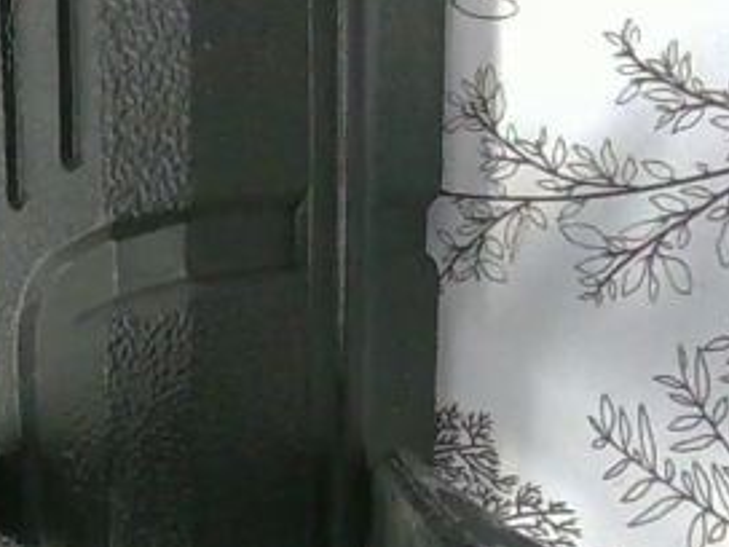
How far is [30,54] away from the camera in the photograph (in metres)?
0.130

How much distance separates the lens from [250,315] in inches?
4.98

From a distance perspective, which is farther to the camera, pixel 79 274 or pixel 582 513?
pixel 582 513

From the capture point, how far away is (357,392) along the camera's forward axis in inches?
5.52

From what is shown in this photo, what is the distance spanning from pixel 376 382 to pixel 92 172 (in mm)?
48

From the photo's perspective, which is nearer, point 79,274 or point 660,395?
point 79,274

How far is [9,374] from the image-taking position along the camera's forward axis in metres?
0.137

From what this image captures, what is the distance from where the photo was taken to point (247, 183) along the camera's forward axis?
0.414ft

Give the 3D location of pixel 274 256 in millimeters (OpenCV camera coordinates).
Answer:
(-11, -2, 131)

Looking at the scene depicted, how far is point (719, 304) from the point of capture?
0.147 meters

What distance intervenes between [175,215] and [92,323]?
0.055 feet

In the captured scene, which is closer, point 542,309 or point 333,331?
point 333,331

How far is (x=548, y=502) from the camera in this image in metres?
0.164

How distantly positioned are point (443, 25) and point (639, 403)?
0.062 m

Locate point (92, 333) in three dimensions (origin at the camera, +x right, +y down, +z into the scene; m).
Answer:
(-0.033, 0.007, 0.124)

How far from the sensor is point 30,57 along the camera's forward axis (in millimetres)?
130

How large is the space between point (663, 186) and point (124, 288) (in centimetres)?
7.5

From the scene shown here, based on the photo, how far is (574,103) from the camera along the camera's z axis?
0.517ft

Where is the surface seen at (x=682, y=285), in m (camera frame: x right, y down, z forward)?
(0.042, 0.002, 0.150)

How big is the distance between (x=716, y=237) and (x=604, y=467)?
3.6cm

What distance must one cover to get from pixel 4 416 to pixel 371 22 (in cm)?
7.2
